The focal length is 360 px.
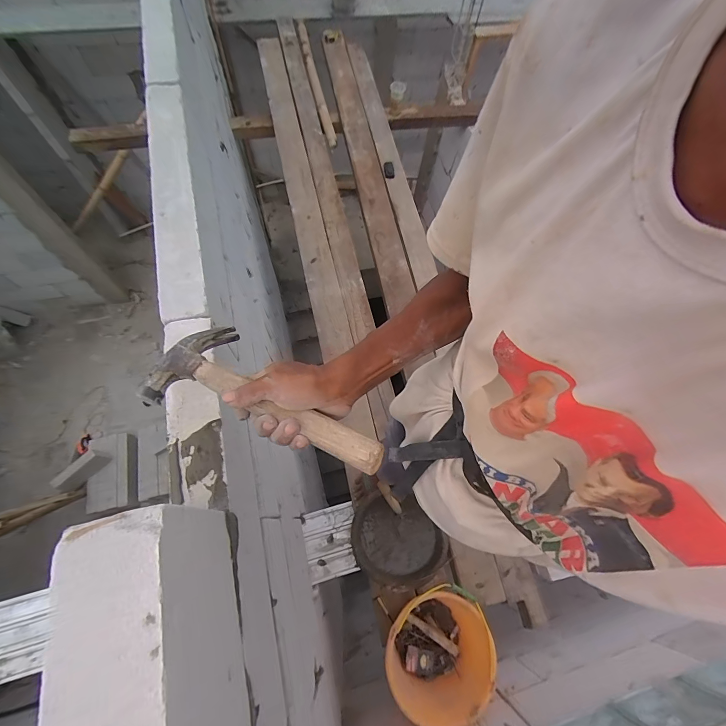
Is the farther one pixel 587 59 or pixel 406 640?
pixel 406 640

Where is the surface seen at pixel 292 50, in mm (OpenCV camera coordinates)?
(-430, -1897, 2167)

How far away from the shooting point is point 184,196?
26.64 inches

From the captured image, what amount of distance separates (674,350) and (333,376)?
28.5 centimetres

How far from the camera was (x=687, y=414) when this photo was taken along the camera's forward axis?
0.537ft

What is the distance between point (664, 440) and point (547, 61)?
0.696 ft

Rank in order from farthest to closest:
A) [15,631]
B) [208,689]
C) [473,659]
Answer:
[15,631]
[473,659]
[208,689]

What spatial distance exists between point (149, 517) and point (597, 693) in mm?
1214

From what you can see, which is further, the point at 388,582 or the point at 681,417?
the point at 388,582

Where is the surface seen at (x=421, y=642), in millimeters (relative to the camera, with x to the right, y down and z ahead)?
(178, 846, 1078)

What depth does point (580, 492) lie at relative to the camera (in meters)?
0.242

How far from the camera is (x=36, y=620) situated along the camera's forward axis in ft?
3.811

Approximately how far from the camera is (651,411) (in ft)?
0.587

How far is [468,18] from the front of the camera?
77.83 inches

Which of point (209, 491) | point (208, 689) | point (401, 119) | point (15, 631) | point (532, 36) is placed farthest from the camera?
point (401, 119)

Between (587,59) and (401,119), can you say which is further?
(401,119)

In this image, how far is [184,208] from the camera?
0.654 metres

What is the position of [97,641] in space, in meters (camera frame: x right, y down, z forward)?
(-0.178, 0.187, 0.240)

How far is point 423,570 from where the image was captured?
3.446ft

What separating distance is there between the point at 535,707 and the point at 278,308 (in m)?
1.898

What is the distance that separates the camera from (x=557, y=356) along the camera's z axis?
222mm

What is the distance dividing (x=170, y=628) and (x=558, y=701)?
105.6 cm

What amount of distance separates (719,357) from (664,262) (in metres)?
0.045
